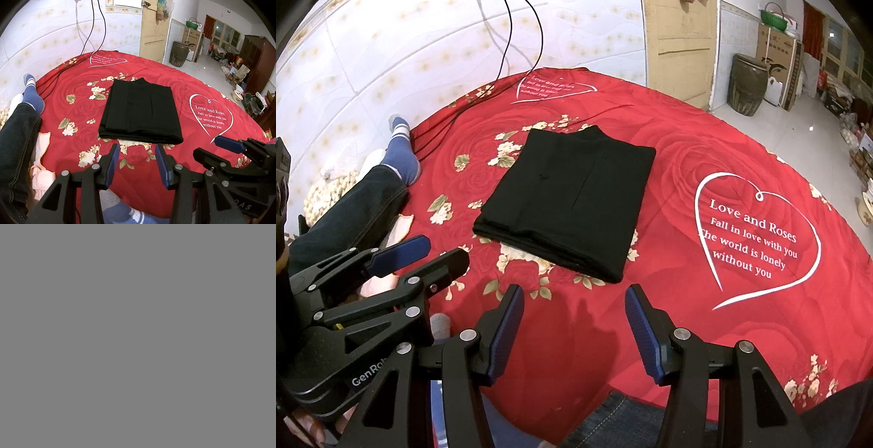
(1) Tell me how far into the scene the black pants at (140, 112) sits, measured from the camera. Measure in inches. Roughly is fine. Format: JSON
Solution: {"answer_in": 10}
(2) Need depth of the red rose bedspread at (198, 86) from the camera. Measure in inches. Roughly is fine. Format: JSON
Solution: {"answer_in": 17}
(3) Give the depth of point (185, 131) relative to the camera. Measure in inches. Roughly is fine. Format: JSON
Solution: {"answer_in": 11}
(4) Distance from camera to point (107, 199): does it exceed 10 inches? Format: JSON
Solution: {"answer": false}
